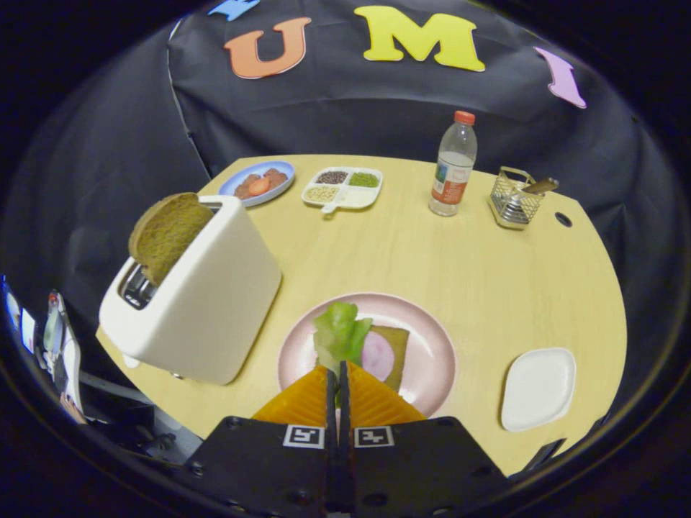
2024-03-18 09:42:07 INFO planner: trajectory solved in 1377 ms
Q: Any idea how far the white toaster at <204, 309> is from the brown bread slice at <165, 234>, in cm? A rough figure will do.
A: 9
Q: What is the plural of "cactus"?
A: Cacti or cactuses
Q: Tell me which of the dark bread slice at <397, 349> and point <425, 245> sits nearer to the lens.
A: dark bread slice at <397, 349>
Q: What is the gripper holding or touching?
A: A piece of green lettuce
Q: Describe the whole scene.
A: A light wooden table holds a white toaster with bread in it, a pink plate with bread and toppings, a bottle, a small wire basket and several dishes. A black gripper with orange fingers reaches in from the bottom. Dark fabric with colourful letters hangs behind the table.
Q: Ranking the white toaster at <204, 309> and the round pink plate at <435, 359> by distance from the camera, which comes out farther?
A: round pink plate
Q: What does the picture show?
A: A robot gripper works over a pink plate of sandwich ingredients on a wooden table, with a toaster and other food items around it.
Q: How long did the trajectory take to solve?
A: 1377 ms
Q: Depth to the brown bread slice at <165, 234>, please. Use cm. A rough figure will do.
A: 17
